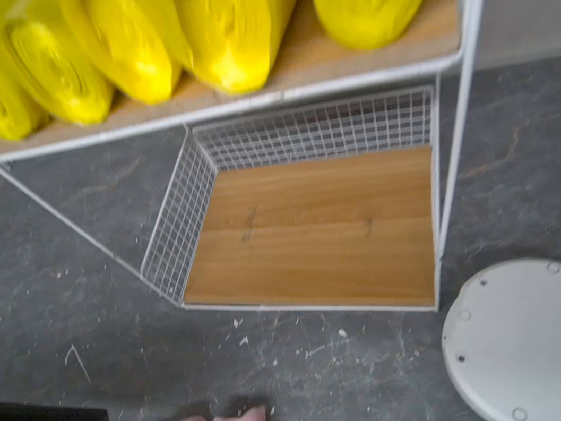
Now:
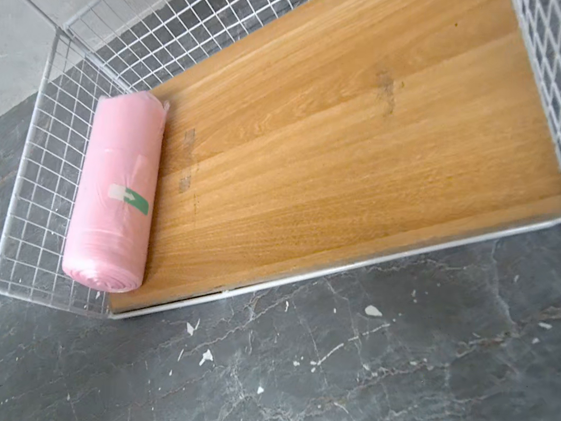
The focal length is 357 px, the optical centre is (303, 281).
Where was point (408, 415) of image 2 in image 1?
[350, 384]
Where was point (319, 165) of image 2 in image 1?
[327, 251]
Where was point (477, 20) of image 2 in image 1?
[416, 205]
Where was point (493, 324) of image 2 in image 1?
[395, 349]
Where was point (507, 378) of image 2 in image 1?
[396, 373]
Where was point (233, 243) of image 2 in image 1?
[272, 280]
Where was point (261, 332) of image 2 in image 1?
[280, 332]
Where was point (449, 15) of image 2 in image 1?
[405, 196]
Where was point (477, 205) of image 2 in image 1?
[398, 293]
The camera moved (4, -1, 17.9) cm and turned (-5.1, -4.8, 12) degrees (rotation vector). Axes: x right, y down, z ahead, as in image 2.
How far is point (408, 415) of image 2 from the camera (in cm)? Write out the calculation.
In image 1: (350, 384)
Lens distortion: small, but non-square pixels can throw off triangulation
Estimated depth: about 16.5 cm
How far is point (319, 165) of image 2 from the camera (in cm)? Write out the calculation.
In image 1: (327, 251)
Lens distortion: small, but non-square pixels can throw off triangulation
Estimated depth: about 21.1 cm
